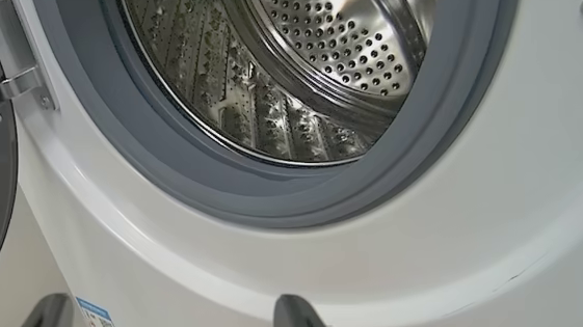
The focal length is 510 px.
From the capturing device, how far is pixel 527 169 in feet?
0.927

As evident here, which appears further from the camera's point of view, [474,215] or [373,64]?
[373,64]

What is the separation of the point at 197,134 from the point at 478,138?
25.2 centimetres

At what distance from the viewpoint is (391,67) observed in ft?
2.128

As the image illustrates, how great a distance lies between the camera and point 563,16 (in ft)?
0.806

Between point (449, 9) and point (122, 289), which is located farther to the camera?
point (122, 289)

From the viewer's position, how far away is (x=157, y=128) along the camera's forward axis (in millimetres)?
443

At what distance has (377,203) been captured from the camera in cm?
33.9

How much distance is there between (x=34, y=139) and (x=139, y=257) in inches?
6.22

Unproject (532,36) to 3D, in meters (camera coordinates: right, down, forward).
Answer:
(0.099, -0.053, 0.255)

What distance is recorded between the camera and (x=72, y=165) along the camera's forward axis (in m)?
0.472

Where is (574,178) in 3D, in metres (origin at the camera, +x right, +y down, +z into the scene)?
(0.126, 0.008, 0.270)

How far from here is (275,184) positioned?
0.394 metres

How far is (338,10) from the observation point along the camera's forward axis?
63.8 cm

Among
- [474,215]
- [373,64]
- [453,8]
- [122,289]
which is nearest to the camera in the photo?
[453,8]

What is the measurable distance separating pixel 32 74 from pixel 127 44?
0.296ft

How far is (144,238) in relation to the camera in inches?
18.36

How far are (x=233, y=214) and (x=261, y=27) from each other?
33.4cm

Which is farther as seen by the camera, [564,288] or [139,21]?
[139,21]

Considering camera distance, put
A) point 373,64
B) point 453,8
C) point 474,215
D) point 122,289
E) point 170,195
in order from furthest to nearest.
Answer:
point 373,64
point 122,289
point 170,195
point 474,215
point 453,8

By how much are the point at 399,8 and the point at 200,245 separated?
341mm

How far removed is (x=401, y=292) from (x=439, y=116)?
0.414 feet

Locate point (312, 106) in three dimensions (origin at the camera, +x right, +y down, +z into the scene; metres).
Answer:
(0.023, -0.070, 0.676)
